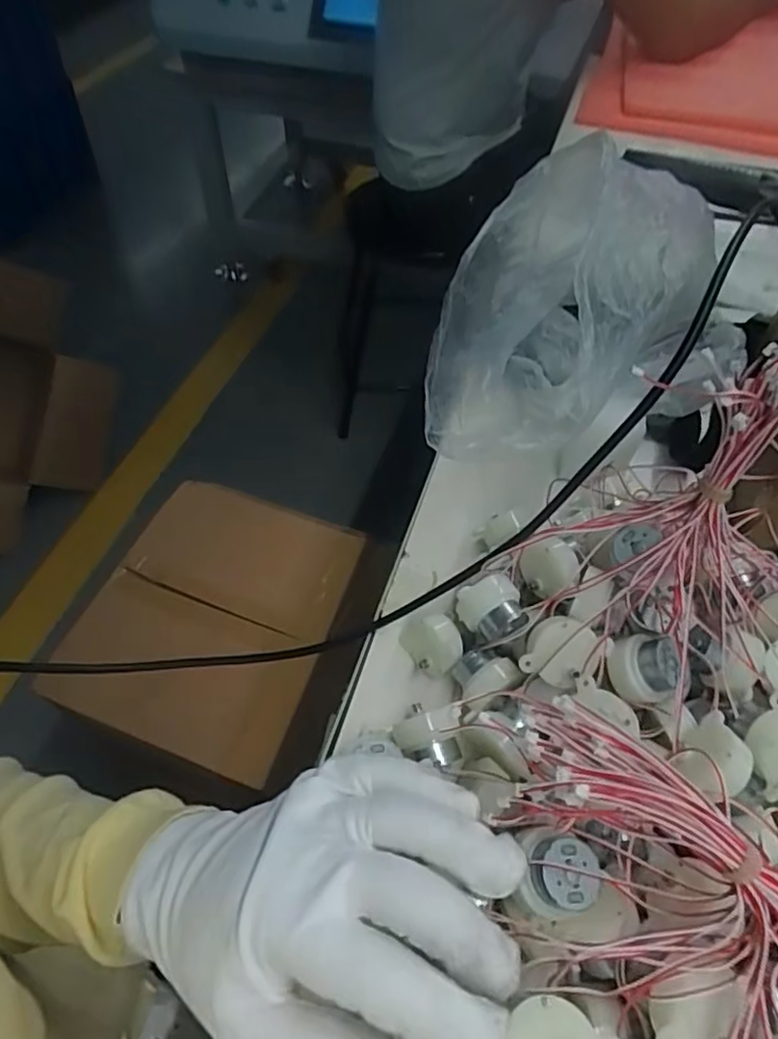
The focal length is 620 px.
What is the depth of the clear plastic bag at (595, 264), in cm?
40.3
